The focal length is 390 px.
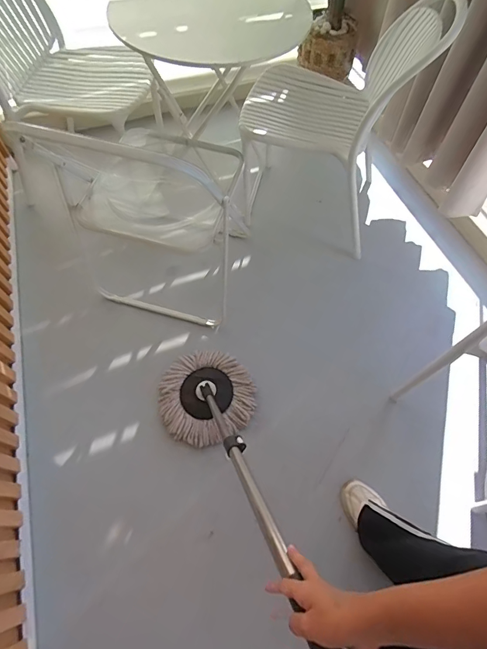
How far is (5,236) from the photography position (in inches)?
55.09

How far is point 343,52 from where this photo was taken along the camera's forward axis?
159.0cm

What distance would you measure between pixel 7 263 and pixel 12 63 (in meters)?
0.678

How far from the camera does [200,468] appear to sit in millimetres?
1190

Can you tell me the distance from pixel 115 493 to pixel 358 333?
1008 mm

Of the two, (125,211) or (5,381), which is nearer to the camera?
(5,381)

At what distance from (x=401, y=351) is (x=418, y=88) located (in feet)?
3.080

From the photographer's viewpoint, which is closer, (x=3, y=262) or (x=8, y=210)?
(x=3, y=262)

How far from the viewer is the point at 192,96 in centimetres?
183.1

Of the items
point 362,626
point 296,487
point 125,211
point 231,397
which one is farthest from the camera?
point 125,211

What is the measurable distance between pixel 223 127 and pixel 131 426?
1.236m

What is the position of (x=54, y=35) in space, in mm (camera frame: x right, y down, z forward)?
(-686, -1051, 1334)

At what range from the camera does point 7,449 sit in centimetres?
110.5

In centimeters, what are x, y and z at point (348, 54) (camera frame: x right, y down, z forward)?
(47.1, -122.0, 161.1)

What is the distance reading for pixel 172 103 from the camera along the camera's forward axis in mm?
1147

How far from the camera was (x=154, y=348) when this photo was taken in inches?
51.96

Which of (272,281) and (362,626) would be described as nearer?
(362,626)

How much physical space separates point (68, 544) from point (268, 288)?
3.294ft

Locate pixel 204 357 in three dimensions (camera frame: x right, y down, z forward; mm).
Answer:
(-125, 99, 1303)

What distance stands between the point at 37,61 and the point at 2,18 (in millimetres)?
158

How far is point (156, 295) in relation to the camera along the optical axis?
56.62 inches

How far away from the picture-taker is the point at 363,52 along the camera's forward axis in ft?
5.641

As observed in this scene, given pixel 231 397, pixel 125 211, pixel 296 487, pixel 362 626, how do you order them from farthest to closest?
pixel 125 211 > pixel 231 397 > pixel 296 487 > pixel 362 626
